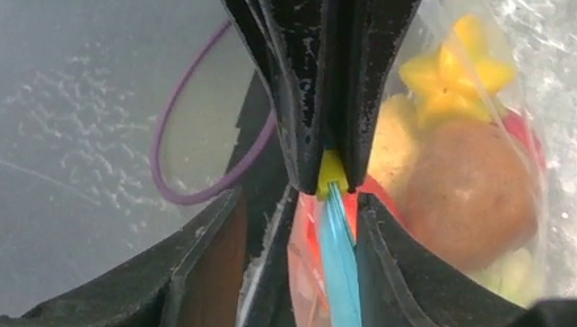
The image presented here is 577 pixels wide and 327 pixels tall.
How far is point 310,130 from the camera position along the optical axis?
0.137 metres

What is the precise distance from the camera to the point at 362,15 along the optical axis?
0.114 m

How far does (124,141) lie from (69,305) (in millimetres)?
438

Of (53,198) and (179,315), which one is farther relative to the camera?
(53,198)

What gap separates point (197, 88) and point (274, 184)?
11.7 cm

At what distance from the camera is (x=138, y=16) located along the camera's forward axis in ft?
1.773

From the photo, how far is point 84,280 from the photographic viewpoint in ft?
1.546

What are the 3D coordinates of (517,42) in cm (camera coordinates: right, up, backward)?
(16.6, 8.8, -40.1)

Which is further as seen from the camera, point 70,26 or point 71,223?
point 70,26

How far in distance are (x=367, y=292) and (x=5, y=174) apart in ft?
1.665

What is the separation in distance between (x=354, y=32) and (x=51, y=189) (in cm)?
45.5

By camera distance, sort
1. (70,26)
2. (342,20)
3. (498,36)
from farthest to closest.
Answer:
(70,26) > (498,36) > (342,20)

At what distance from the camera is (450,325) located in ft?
0.225

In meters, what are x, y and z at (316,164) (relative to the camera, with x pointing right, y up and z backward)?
(0.007, 0.000, -0.147)

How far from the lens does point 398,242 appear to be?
10.7 cm

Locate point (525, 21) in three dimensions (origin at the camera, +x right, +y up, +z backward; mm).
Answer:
(174, 104, -404)

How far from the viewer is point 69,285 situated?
0.474m

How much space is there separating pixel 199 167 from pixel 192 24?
0.139m

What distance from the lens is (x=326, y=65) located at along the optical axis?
124 millimetres

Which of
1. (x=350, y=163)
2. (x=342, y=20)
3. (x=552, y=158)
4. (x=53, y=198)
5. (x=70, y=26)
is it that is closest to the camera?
(x=342, y=20)

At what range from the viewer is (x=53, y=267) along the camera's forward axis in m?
0.486

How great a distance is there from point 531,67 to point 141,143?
31.8 cm

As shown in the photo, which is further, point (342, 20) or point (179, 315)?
point (342, 20)
